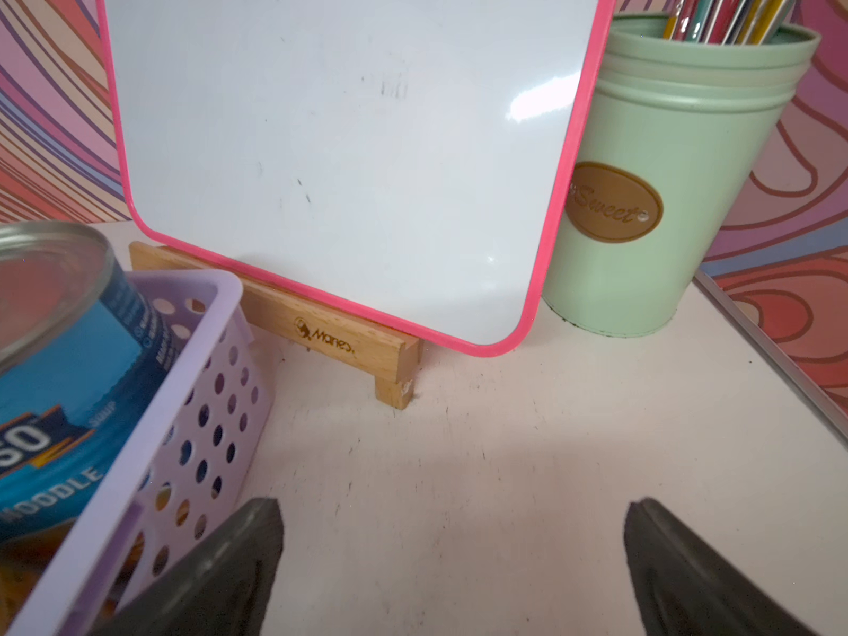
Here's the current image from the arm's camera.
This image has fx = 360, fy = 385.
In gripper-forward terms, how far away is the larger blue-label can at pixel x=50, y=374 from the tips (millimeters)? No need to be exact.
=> 17 mm or so.
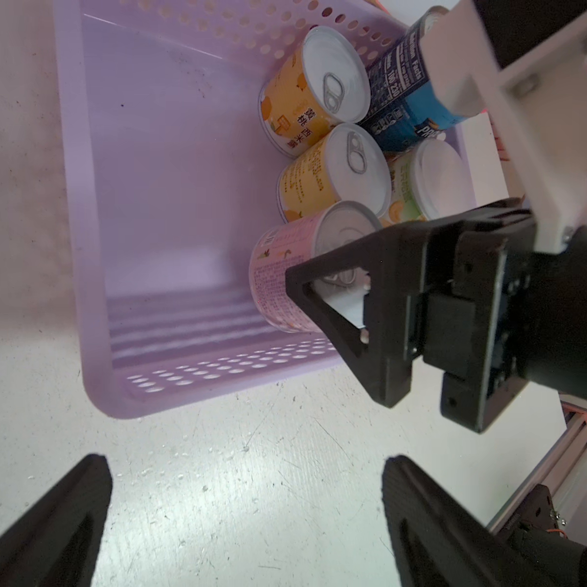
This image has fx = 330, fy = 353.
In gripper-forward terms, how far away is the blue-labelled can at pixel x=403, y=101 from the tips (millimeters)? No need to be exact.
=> 238 mm or so.
